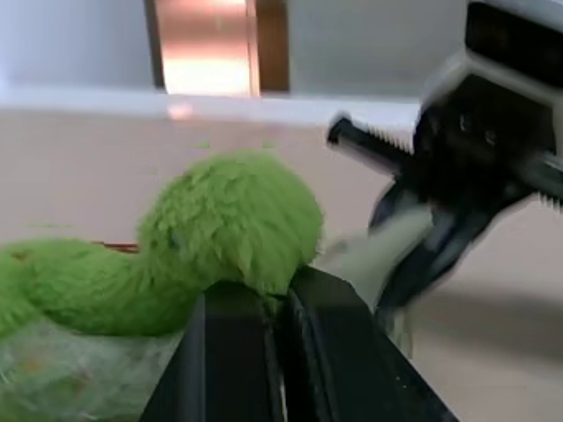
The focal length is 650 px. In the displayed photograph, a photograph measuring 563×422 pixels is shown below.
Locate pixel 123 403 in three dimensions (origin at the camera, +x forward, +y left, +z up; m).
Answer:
(0.112, 0.028, -0.034)

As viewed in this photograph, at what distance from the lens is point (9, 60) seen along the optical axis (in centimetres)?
83.0

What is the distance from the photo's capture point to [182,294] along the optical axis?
0.101 meters

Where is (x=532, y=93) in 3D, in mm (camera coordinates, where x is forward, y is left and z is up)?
(233, -84, 40)

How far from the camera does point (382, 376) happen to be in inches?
2.73

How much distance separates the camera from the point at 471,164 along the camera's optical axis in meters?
0.256

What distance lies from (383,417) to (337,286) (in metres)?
0.028

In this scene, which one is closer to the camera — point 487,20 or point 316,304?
point 316,304

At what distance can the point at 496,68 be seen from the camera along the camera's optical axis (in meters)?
0.234

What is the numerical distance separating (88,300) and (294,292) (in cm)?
4.4

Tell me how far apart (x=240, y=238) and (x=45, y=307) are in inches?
1.90

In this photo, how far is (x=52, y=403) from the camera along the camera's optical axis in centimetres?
11.4

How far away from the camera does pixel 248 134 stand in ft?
2.135

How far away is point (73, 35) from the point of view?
3.102 feet

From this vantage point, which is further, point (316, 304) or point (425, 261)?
point (425, 261)

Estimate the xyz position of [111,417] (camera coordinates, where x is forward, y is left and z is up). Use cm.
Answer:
(11.4, 3.1, -3.8)

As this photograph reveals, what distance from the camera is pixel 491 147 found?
25.0 cm

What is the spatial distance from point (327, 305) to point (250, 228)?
0.055 feet

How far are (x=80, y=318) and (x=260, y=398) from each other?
60 mm

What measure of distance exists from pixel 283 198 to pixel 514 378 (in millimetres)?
281
